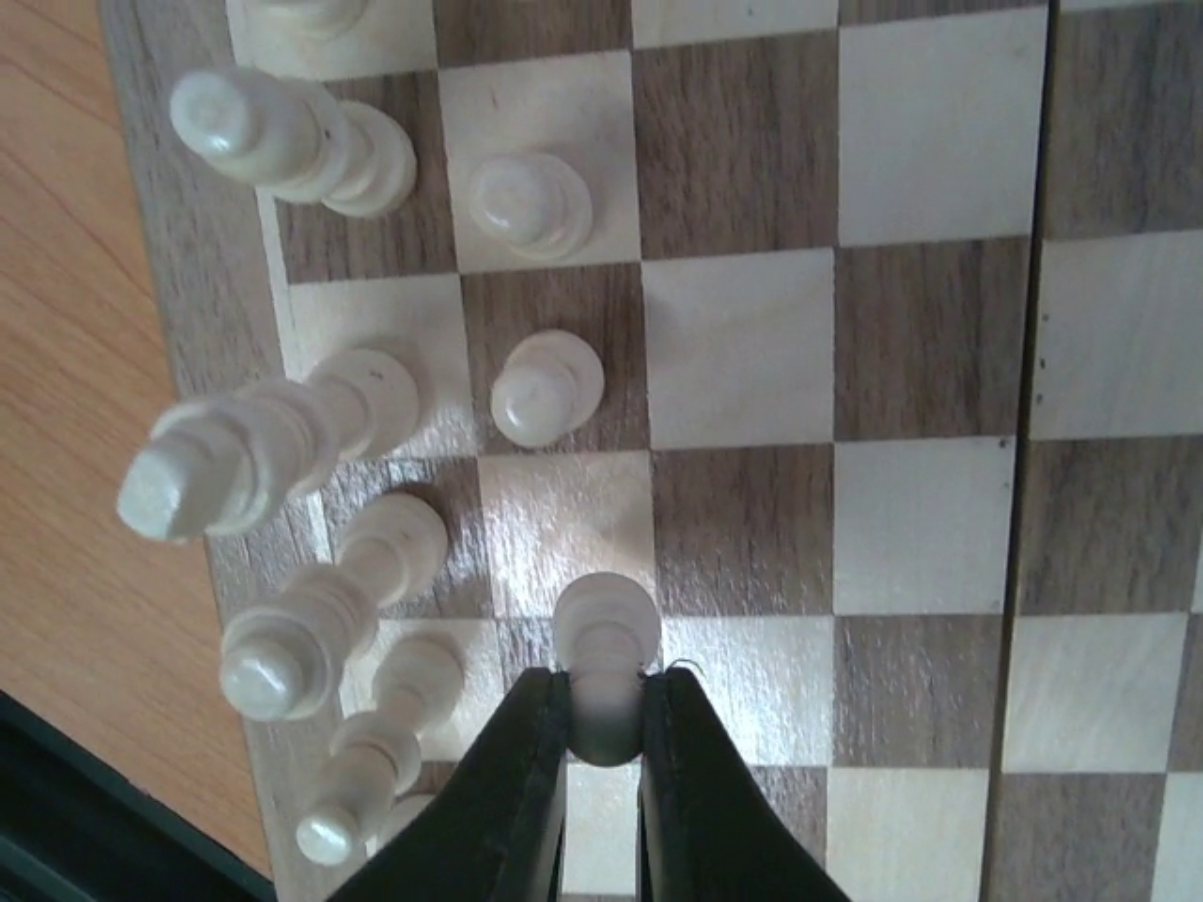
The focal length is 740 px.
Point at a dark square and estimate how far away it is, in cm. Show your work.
Location: (737, 117)
Opposite edges: (734, 42), (746, 250)
Apparent size = sqrt((746 - 734)^2 + (250 - 42)^2) = 208 px
Physical size: about 3.0 cm
Distance = focal length * physical size / apparent size = 740 * 3.0 / 208 = 10.7 cm
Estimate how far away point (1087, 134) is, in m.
0.105
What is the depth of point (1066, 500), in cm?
11.8
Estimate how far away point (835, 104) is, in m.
0.107
